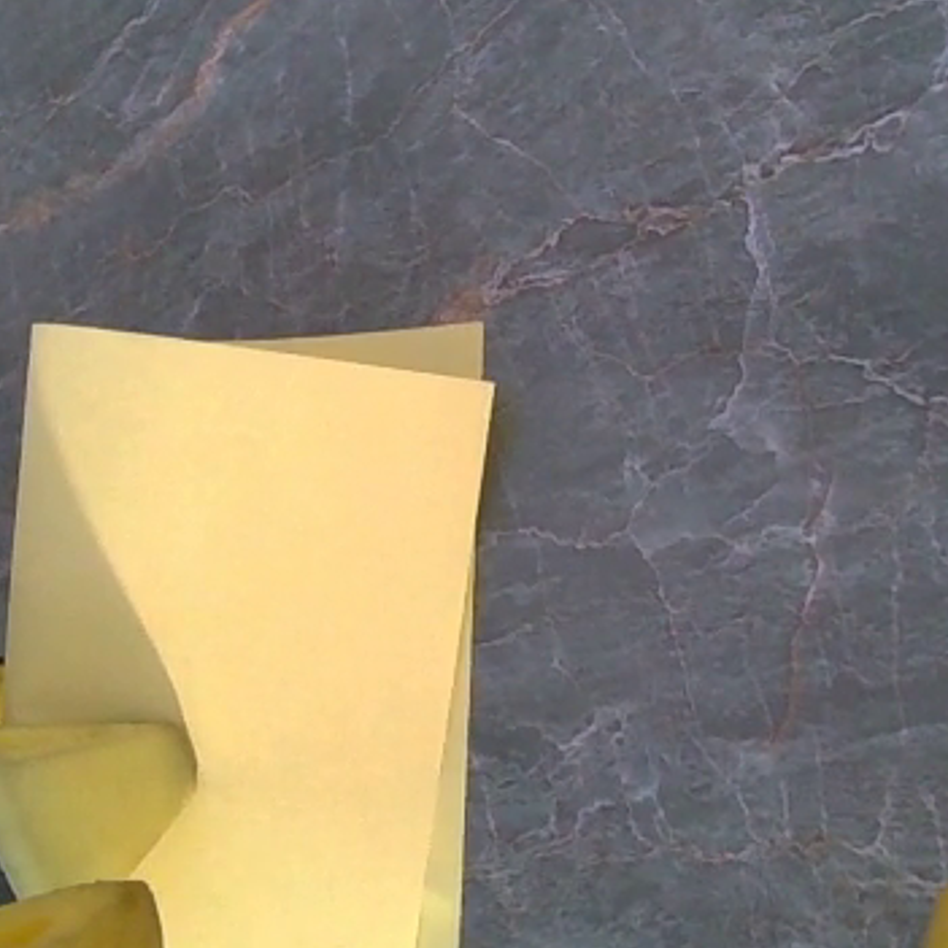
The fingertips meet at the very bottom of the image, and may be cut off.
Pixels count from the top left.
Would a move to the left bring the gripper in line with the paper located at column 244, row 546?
yes
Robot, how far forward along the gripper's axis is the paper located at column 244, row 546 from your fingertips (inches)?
4.3
